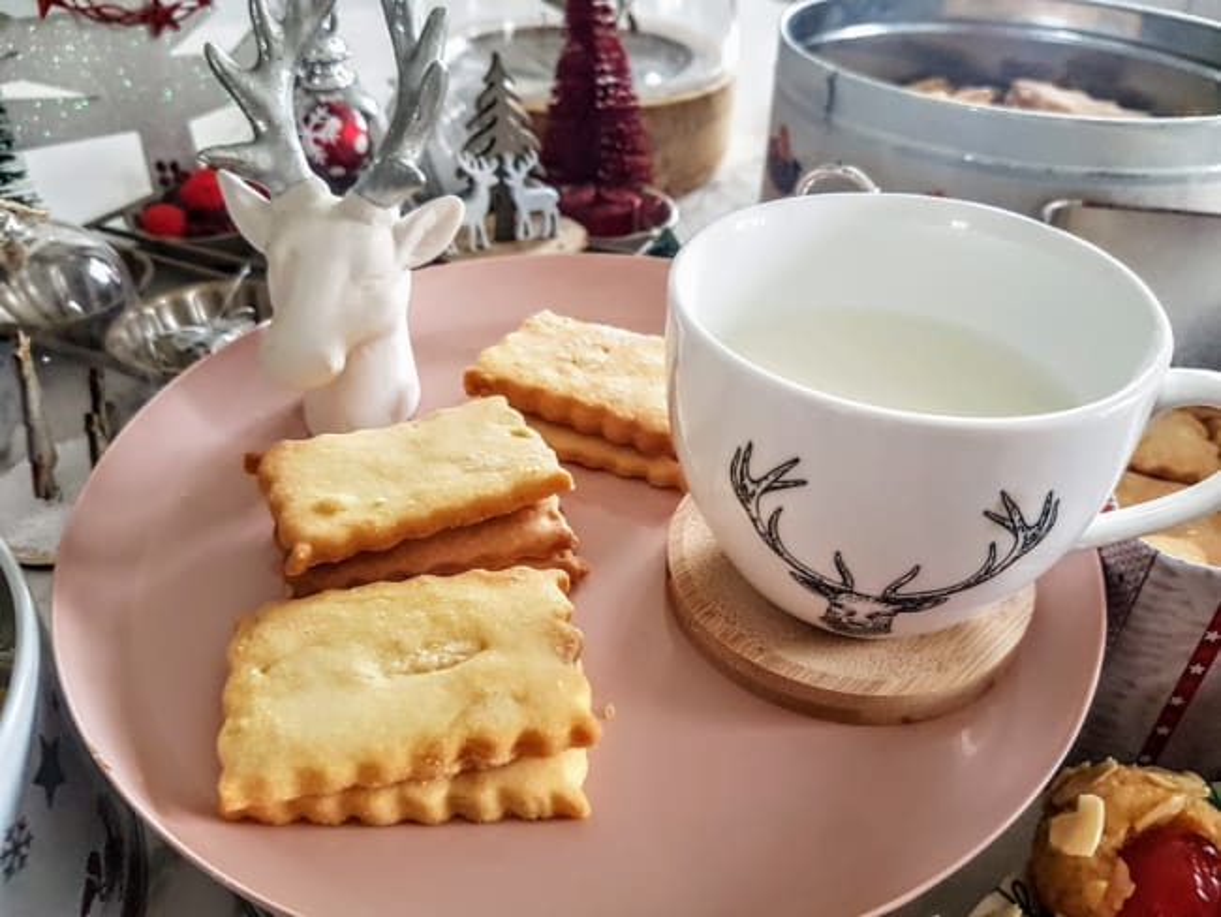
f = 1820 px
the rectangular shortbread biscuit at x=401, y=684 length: 7.8 cm
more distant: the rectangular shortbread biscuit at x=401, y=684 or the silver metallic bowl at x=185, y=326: The silver metallic bowl
